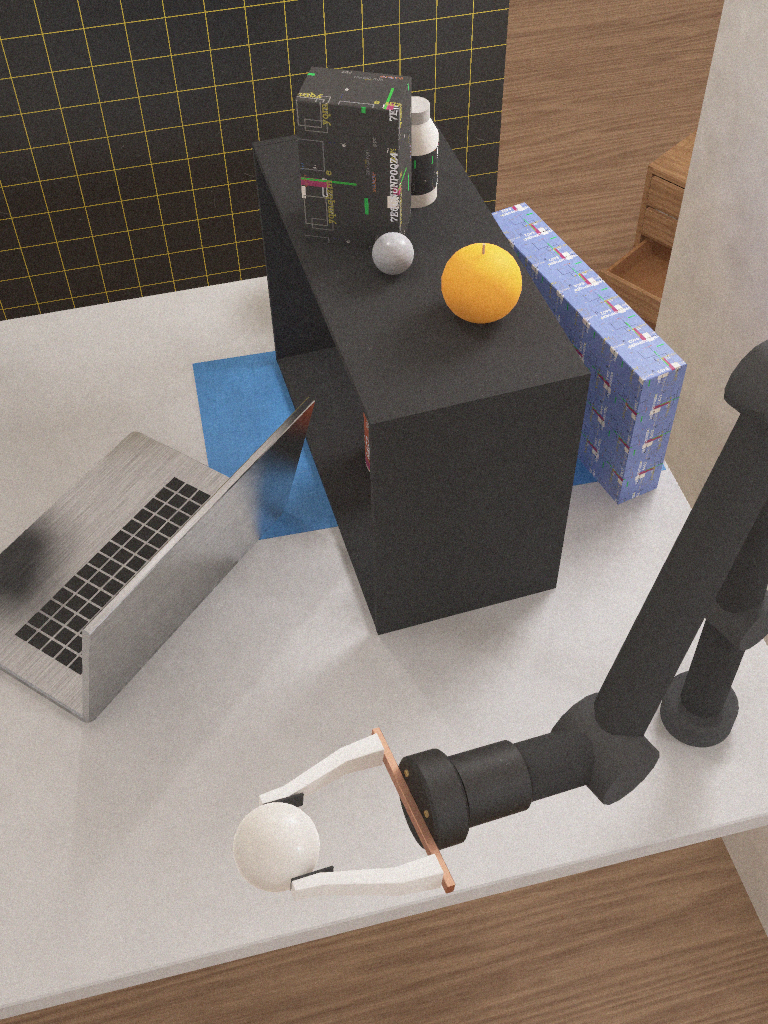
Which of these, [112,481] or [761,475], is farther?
[112,481]

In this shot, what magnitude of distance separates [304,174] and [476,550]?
1.321ft

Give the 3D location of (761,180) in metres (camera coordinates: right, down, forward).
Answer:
(0.483, -0.424, 1.509)

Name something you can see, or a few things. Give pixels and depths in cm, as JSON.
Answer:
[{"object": "laptop", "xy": [116, 545], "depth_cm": 131.9}, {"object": "box", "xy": [354, 155], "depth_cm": 108.7}]

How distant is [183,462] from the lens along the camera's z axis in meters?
1.40

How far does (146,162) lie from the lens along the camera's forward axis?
1.71m

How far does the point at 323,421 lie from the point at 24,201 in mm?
619

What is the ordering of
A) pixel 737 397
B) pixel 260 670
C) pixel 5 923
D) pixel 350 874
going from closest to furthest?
pixel 350 874, pixel 737 397, pixel 5 923, pixel 260 670

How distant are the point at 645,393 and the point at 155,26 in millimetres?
844

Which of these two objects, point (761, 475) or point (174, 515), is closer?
point (761, 475)

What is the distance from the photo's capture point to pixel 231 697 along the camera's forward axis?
1.21 meters

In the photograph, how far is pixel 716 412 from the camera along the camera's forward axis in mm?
1770

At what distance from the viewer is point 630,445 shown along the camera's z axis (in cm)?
128.7

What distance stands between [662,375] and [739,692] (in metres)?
0.33

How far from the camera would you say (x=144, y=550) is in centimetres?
131.4

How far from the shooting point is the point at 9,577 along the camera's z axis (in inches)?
50.92

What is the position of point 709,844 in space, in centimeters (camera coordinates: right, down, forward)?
(57.3, 58.5, 207.8)

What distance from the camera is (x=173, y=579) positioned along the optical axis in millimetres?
1131
